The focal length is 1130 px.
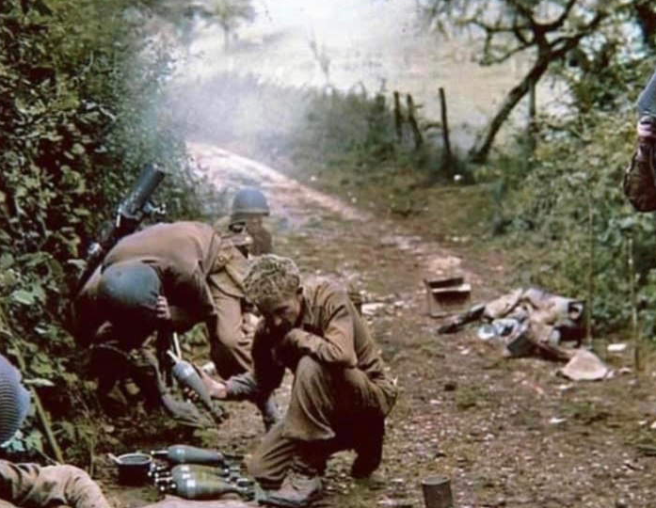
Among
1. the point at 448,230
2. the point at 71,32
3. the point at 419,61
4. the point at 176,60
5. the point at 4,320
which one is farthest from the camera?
the point at 419,61

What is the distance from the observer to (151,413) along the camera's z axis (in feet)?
23.1

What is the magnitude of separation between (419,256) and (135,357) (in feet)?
20.6

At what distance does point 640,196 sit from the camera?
5.33 m

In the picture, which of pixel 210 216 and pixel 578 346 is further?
pixel 210 216

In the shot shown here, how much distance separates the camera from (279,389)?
25.9 ft

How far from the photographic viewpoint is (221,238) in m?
7.61

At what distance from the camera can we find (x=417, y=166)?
16.3m

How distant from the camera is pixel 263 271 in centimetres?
551

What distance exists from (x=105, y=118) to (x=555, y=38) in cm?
790

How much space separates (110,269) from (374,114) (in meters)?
11.4

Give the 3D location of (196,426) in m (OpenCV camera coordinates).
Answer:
(-0.81, 1.07, 6.95)

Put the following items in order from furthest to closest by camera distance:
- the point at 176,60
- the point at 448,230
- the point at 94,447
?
the point at 448,230
the point at 176,60
the point at 94,447

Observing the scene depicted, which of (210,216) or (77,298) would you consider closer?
(77,298)

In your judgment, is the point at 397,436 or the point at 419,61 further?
the point at 419,61

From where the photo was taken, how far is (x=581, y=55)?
13220 millimetres

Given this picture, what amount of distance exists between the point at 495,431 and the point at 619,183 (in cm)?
345

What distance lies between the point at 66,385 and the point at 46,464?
2.25ft

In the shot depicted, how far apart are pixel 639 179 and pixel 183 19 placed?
9.77 metres

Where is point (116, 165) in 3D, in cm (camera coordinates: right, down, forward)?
(-159, -67, 849)

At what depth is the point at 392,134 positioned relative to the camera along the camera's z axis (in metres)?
17.3

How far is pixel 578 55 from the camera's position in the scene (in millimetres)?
13307

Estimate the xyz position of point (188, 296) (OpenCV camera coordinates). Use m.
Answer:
(-0.84, 0.26, 6.82)
